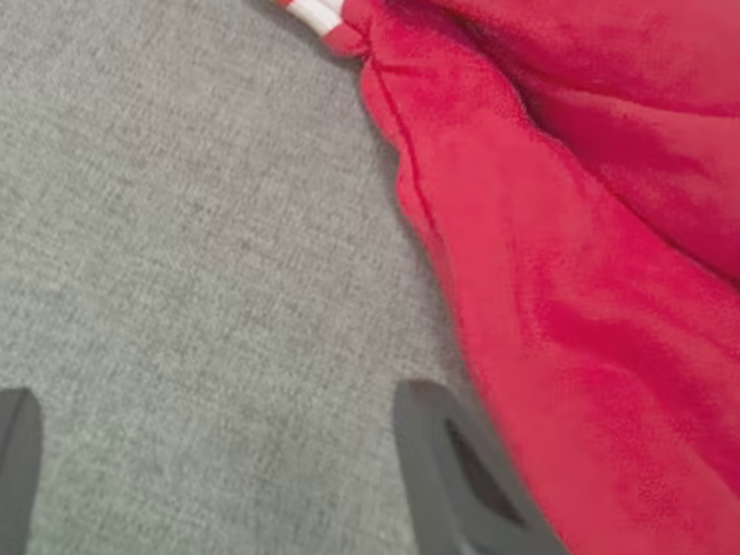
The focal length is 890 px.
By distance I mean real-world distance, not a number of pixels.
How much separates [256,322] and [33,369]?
0.038 meters

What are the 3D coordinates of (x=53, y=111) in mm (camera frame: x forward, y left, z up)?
(163, 60, 32)

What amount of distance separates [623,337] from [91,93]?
0.108 m

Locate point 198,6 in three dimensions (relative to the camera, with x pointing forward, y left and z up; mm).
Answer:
(194, 38, 60)

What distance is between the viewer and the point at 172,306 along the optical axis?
0.491ft

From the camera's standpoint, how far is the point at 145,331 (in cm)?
14.5

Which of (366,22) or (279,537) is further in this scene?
(366,22)

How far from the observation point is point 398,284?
16.9 cm

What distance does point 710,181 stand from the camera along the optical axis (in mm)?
174

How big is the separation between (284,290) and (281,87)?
0.169ft

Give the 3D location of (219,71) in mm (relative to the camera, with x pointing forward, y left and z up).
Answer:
(184, 32, 43)

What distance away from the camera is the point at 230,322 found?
0.497 ft

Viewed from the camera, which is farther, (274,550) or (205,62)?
(205,62)

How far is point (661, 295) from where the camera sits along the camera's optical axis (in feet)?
0.566

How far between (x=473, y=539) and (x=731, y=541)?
2.85 inches

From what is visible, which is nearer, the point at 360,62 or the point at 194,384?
the point at 194,384

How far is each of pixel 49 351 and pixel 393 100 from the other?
0.285 ft

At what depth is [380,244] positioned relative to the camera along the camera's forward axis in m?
0.173

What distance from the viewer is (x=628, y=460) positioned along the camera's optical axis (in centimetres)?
14.6

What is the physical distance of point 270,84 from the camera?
187 mm
